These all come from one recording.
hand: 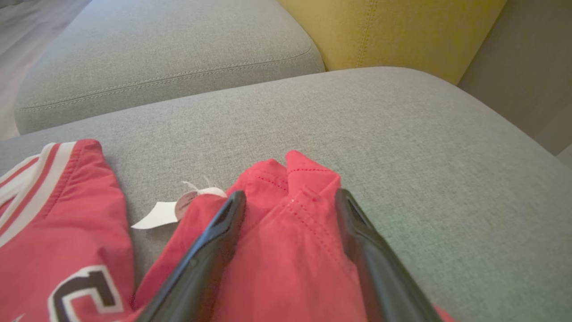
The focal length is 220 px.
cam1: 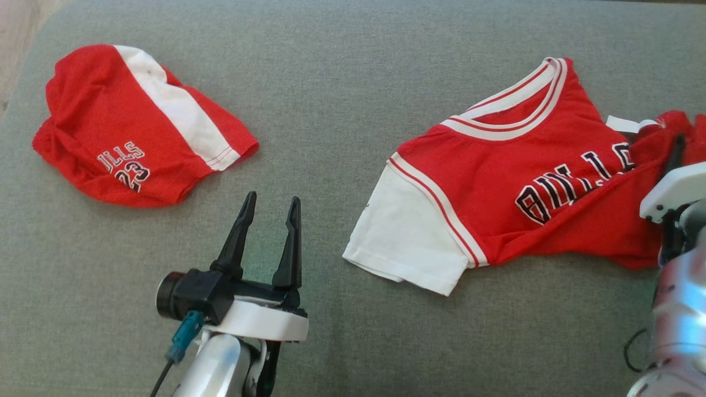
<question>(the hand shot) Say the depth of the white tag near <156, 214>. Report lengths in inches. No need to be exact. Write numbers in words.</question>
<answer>five inches</answer>
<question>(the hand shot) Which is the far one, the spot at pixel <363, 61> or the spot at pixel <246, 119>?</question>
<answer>the spot at pixel <363, 61></answer>
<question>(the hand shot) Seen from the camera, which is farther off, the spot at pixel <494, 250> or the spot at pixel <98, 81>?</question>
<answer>the spot at pixel <98, 81></answer>
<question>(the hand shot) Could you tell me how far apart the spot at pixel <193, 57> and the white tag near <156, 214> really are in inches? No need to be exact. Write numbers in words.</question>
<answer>thirteen inches</answer>
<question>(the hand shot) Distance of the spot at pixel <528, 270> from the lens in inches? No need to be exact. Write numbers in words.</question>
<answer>five inches</answer>
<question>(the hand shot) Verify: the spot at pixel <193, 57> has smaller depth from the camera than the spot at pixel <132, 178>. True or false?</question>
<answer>false</answer>
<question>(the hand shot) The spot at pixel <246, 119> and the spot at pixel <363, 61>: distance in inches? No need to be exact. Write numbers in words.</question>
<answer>twelve inches</answer>
